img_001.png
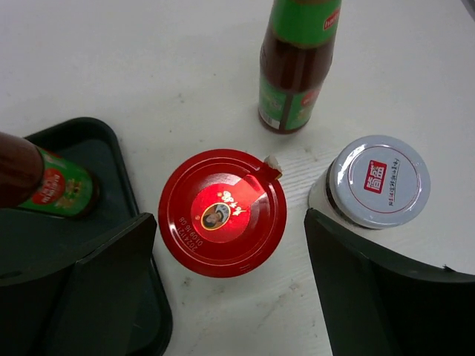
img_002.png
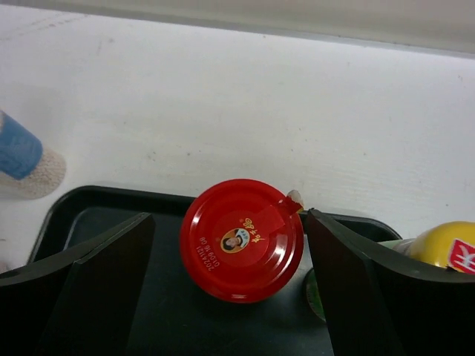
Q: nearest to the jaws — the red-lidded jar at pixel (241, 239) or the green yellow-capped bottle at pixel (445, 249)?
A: The red-lidded jar.
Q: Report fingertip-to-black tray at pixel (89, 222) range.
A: 216 millimetres.
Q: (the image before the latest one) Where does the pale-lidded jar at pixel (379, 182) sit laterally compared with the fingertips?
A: Right by 94 millimetres.
